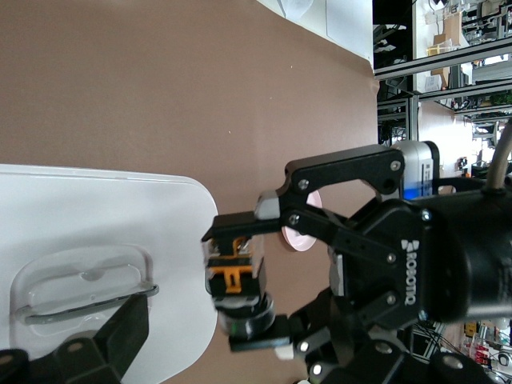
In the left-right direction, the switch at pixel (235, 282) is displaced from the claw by 0.3 cm left.
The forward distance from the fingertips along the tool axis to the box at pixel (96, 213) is 12.9 cm.
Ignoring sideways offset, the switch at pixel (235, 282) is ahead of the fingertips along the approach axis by 1.4 cm.
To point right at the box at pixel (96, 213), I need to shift 14.3 cm left and 3.4 cm up.
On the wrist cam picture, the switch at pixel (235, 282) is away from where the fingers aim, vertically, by 1.1 cm up.
